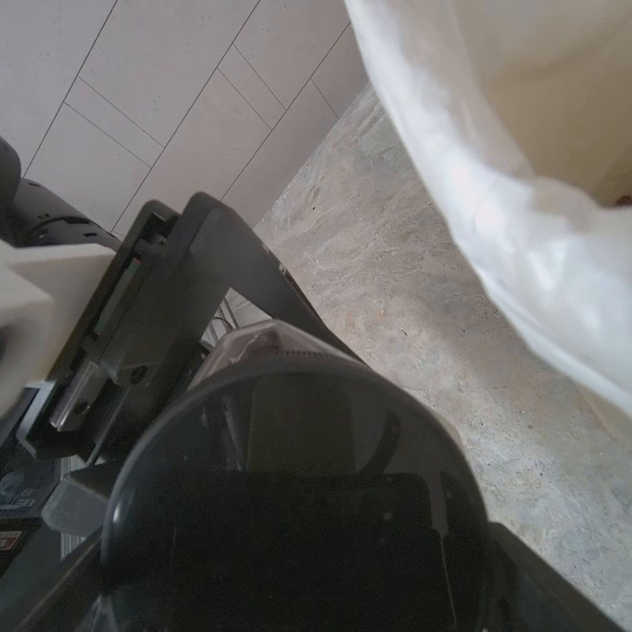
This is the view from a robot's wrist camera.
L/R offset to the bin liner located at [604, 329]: right: 4 cm
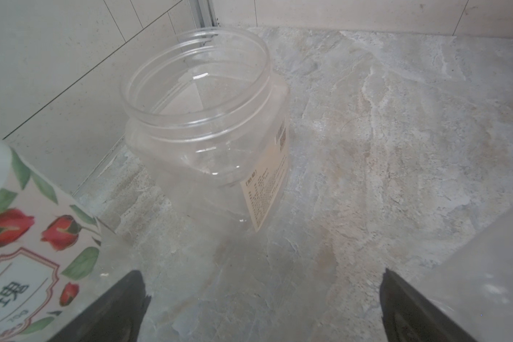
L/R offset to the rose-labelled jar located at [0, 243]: left: 10 cm
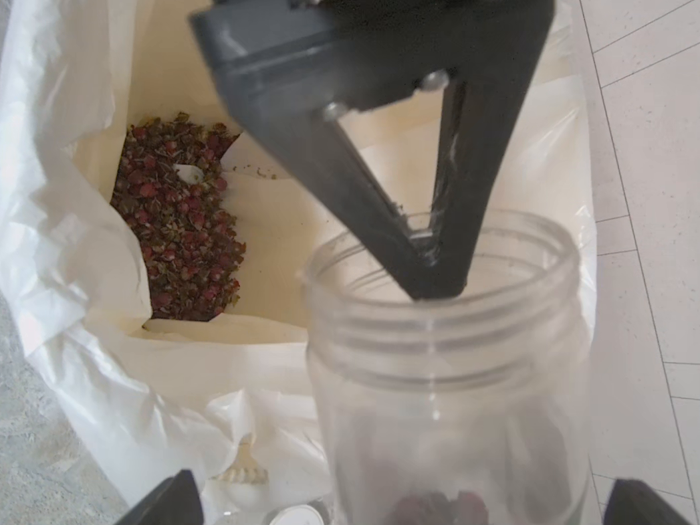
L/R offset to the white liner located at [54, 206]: left: 9 cm
